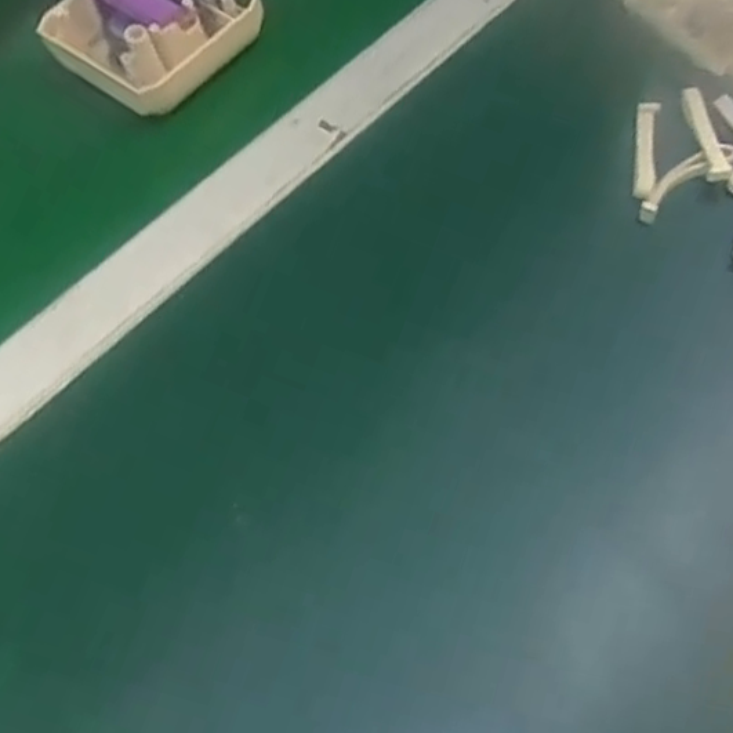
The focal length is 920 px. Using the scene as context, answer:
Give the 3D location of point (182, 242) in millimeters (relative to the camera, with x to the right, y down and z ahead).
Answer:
(-90, -62, 488)

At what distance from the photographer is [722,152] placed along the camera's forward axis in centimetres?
46.1

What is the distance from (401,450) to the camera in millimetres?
610

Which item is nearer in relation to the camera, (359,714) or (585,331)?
(585,331)

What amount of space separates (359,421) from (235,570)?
0.133 metres

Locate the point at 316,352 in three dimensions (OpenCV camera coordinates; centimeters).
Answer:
(-2.8, -0.8, 57.4)

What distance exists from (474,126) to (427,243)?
0.071 metres

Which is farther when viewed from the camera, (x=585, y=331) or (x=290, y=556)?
(x=290, y=556)

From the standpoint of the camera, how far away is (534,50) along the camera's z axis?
0.517 m

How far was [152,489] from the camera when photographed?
604 millimetres

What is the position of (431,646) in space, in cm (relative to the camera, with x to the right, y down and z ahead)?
(4.6, 19.7, 64.2)

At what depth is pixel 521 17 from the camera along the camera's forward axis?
532 mm

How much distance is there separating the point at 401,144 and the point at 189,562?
30.2 centimetres

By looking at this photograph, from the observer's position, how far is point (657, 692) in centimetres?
62.2

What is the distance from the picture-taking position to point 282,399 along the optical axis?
589 mm

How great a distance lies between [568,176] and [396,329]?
137 mm

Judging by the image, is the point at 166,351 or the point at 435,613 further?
the point at 435,613

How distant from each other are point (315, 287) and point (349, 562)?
0.653ft

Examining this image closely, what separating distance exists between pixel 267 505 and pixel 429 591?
128 mm

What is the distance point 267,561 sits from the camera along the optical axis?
2.060ft

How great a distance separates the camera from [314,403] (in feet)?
1.940
